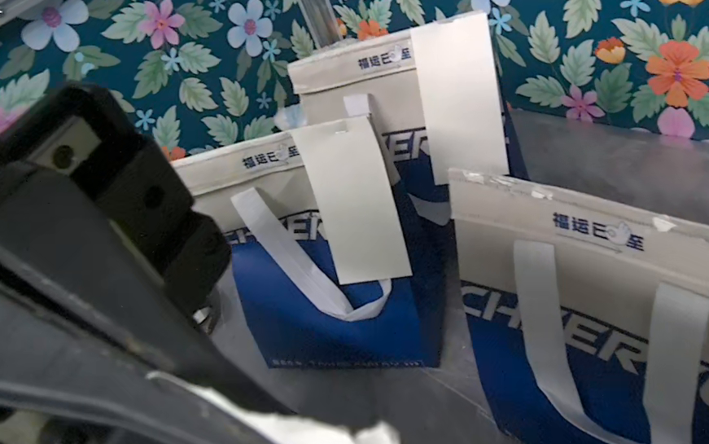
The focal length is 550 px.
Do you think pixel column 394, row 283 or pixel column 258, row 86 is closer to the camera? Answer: Pretty sure it's pixel column 394, row 283.
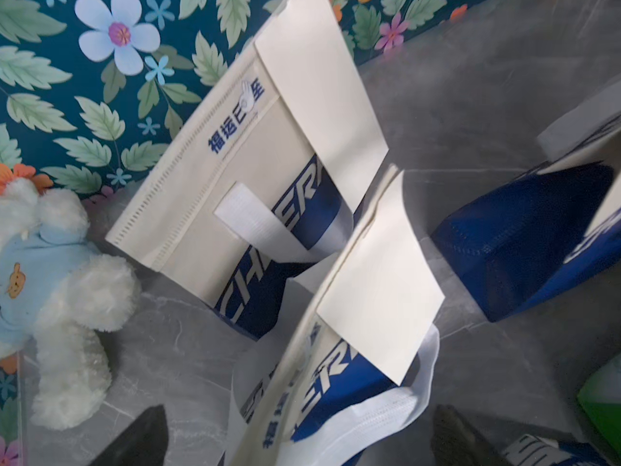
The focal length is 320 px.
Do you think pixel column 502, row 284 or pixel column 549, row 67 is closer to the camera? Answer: Pretty sure it's pixel column 502, row 284.
